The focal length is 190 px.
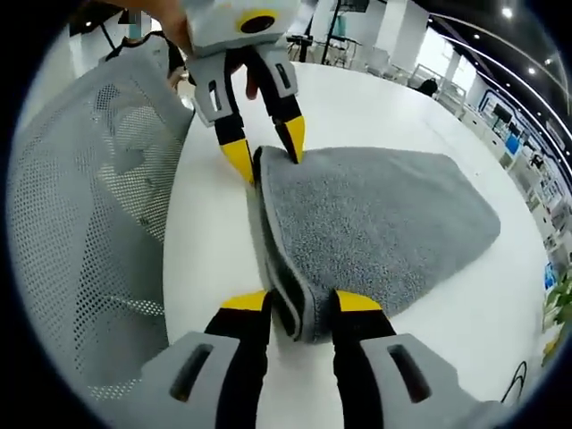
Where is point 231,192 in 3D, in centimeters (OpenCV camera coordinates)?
(-6.2, -1.6, 17.6)

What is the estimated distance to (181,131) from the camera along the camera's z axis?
0.227 metres

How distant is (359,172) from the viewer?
0.202 meters

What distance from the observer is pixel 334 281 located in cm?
12.8

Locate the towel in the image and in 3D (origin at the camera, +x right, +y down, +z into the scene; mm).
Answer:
[375,223], at (74, 14, 161)

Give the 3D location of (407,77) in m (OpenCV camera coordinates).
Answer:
(1.784, -2.080, 2.040)

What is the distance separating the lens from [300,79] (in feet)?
1.390

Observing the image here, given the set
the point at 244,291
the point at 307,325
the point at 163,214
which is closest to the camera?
the point at 307,325

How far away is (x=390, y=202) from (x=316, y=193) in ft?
0.261

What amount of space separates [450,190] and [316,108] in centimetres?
26.4

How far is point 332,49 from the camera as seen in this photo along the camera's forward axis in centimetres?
162.6

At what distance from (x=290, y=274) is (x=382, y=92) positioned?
652 millimetres

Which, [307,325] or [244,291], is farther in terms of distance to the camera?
[244,291]

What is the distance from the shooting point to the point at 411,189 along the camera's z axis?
19.7 cm

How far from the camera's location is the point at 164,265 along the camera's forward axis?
124 millimetres

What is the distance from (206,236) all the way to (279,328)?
9.4cm

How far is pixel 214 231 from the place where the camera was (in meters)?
0.150

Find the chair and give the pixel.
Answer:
(89, 223)

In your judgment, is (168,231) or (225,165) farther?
(225,165)
